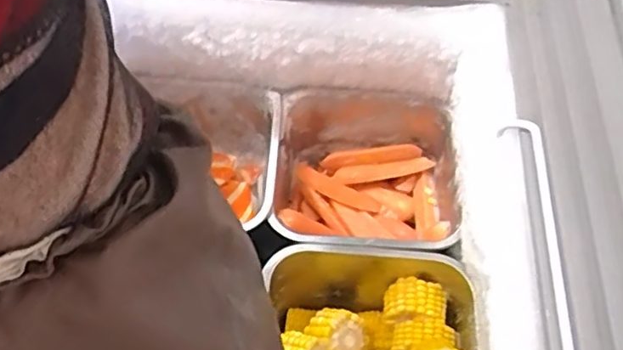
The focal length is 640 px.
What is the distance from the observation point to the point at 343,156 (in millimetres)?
660

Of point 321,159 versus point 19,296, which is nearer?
point 19,296

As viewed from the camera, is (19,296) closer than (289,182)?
Yes

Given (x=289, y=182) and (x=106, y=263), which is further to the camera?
(x=289, y=182)

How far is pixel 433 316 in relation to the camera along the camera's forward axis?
506mm

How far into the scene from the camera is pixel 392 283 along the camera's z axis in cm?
53.6

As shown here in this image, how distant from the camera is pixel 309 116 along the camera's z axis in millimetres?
641

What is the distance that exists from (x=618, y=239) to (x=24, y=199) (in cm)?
31.8

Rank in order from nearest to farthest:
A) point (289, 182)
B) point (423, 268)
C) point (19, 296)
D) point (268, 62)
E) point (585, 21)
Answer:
point (19, 296)
point (585, 21)
point (423, 268)
point (268, 62)
point (289, 182)

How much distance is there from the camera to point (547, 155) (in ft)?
1.407

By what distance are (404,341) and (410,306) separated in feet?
0.096

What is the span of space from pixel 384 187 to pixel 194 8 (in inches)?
9.99

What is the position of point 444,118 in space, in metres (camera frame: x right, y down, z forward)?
(0.127, -0.054, 0.617)

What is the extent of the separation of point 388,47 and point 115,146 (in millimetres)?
386

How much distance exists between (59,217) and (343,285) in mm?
384

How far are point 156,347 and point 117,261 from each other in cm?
3.3

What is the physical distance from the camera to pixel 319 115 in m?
0.639

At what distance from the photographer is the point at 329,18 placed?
0.548 metres

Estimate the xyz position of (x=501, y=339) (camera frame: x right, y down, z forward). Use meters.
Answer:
(0.120, 0.103, 0.396)

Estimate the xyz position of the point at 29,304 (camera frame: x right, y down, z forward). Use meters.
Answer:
(-0.086, 0.040, 0.192)

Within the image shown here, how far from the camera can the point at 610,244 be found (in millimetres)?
369

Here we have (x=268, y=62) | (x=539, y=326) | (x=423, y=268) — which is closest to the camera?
(x=539, y=326)

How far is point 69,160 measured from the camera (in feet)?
0.609
